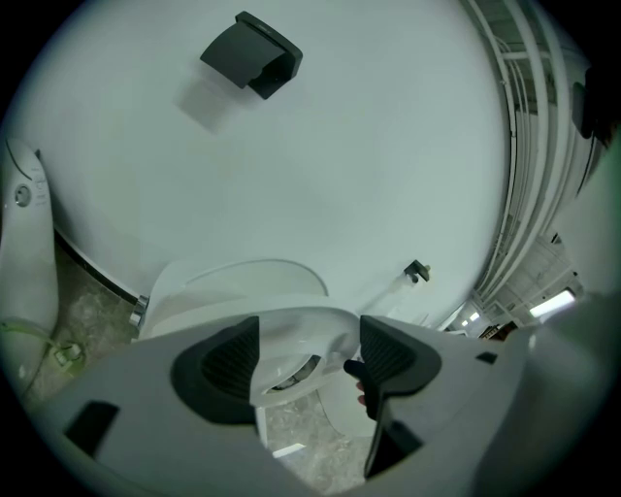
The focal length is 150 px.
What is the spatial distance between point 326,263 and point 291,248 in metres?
0.160

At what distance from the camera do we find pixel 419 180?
0.462m

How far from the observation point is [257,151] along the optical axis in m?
0.310

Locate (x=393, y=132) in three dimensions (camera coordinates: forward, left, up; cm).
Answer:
(34.7, -25.7, 35.7)

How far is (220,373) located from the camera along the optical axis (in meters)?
0.054

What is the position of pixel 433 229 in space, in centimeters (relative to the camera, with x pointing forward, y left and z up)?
(64.3, -65.3, 9.9)

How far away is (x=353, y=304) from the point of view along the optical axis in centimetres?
79.0

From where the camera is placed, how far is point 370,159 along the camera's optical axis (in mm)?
385

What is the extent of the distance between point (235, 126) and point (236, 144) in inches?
1.67

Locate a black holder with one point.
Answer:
(253, 54)

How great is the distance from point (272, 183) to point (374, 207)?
0.345 metres

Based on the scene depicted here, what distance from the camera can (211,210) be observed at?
353 mm

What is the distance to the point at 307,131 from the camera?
0.311 meters

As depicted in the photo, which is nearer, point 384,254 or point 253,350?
point 253,350

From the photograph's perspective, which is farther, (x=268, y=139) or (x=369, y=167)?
(x=369, y=167)

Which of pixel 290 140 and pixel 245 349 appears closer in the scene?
pixel 245 349

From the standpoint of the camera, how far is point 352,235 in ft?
1.719

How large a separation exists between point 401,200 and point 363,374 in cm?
55.9
